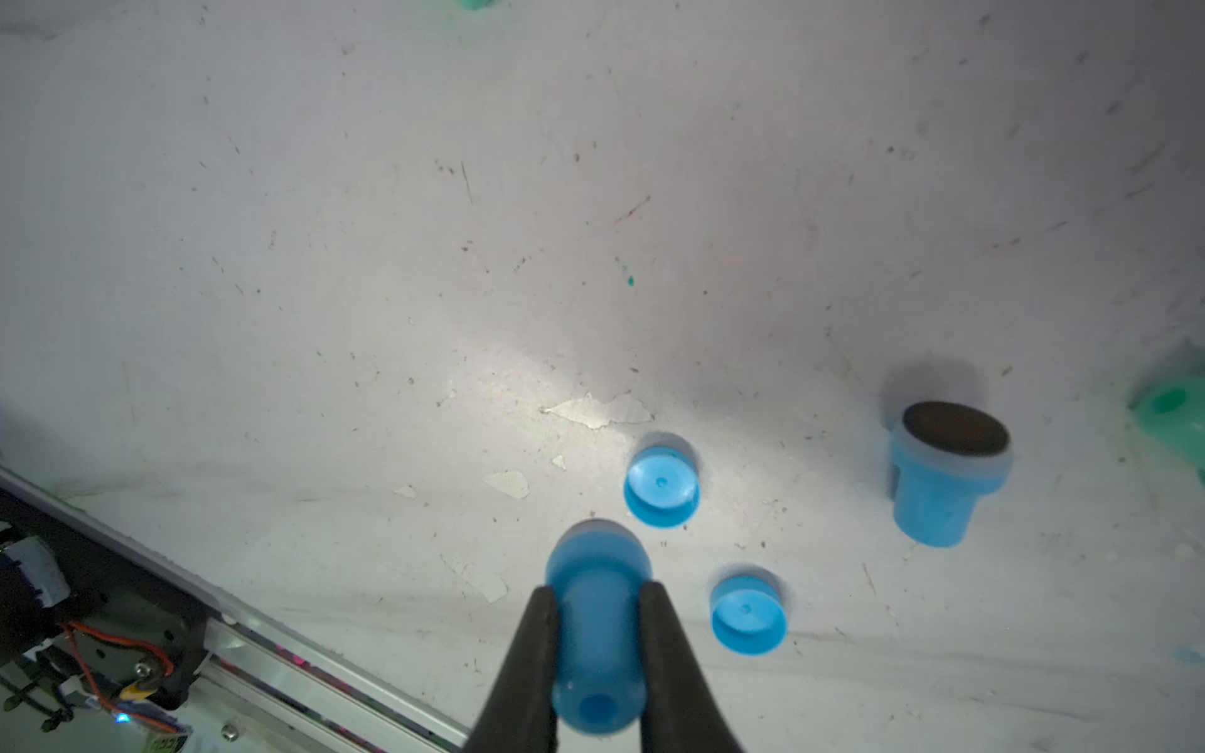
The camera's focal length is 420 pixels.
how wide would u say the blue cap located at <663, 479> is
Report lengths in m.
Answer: Roughly 0.026 meters.
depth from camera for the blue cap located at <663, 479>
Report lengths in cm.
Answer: Roughly 14.7 centimeters.
